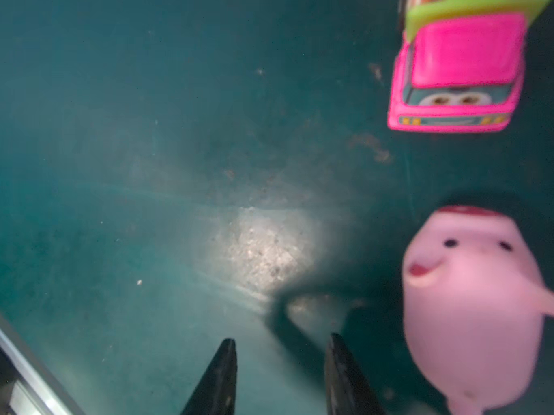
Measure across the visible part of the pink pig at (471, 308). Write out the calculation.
Actual size ~ 3.8 cm
Edge pixels: (412, 357), (534, 258)
Size in pixels = sqrt((534 - 412)**2 + (357 - 258)**2) = 157 px
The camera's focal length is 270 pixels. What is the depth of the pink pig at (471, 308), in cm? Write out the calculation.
Distance from the camera = focal length * actual size / size in pixels = 270 * 3.8 / 157 = 6.5 cm
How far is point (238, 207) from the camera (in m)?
0.114
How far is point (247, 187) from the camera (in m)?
0.112
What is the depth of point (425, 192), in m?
0.088
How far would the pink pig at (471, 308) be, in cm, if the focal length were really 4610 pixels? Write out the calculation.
Distance from the camera = focal length * actual size / size in pixels = 4610 * 3.8 / 157 = 111.6 cm
